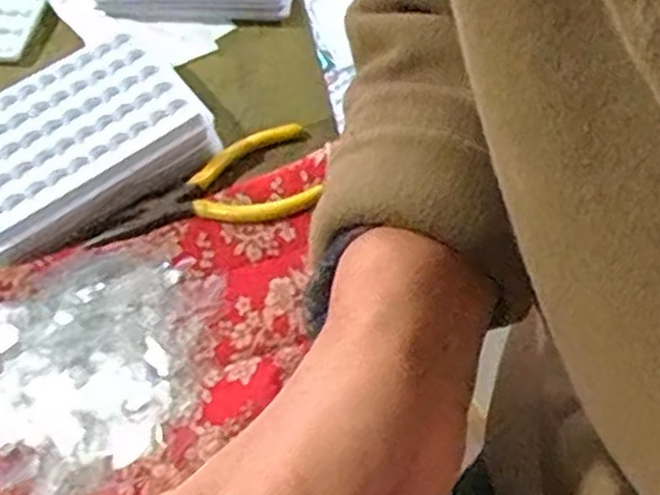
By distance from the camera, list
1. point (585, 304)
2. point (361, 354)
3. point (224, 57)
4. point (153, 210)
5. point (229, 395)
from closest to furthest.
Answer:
point (585, 304) < point (361, 354) < point (229, 395) < point (153, 210) < point (224, 57)

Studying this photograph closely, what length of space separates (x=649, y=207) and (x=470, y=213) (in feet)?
0.249

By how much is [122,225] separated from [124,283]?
3.7 centimetres

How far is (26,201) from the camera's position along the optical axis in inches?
15.96

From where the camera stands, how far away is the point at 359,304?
0.240 m

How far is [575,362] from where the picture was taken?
0.717 feet

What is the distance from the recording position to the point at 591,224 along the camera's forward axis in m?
0.194

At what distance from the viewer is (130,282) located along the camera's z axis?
0.393 m

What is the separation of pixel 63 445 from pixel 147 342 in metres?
0.053

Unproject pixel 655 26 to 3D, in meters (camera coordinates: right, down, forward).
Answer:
(0.058, -0.039, 0.123)

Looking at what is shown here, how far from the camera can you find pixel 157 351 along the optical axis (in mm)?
376

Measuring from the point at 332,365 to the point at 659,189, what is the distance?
0.349 ft

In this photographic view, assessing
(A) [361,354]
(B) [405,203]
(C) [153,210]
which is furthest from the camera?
(C) [153,210]

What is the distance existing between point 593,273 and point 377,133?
104 millimetres

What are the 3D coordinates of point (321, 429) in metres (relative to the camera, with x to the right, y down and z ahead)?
(-0.001, 0.048, 0.211)

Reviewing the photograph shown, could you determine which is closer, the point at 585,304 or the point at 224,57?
the point at 585,304

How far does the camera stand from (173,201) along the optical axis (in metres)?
0.416

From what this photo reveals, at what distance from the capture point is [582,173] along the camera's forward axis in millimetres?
191

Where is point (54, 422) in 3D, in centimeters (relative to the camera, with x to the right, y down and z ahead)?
(-11.8, 7.5, 36.6)

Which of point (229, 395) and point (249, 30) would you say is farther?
point (249, 30)

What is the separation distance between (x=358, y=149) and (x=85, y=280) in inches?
7.28

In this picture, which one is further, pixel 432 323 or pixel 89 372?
pixel 89 372

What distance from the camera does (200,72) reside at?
469 millimetres
